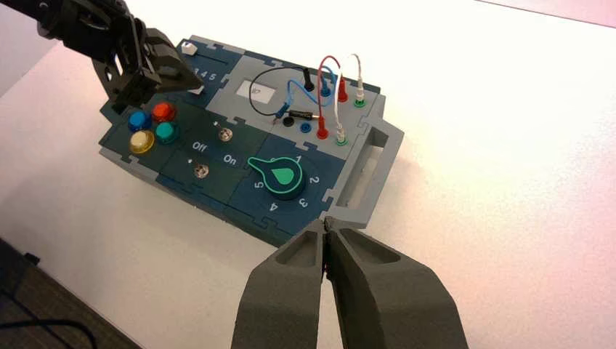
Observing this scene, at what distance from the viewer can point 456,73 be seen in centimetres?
45.5

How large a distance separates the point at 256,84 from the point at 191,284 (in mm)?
269

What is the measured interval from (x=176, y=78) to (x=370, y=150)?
0.241 metres

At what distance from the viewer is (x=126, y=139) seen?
0.399m

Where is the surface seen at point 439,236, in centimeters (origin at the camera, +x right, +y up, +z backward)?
(15.9, -7.1, -36.0)

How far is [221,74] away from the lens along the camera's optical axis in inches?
16.64

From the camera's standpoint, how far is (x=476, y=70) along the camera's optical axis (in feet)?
1.485

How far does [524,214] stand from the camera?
0.357 m

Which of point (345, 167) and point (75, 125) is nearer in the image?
point (345, 167)

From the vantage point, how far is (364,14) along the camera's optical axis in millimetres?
534

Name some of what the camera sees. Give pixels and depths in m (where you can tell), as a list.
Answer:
- green rotary knob [283,177]: 0.323 m
- plugged wires [336,90]

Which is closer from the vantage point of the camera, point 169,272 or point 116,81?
point 116,81

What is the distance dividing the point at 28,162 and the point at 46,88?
164mm

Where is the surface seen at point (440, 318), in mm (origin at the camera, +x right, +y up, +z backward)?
(31, -32, -70)

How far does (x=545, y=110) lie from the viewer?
410 mm

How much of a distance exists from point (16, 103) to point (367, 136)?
65.5cm

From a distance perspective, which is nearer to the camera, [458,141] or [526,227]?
[526,227]

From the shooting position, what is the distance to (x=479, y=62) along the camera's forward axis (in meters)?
0.457
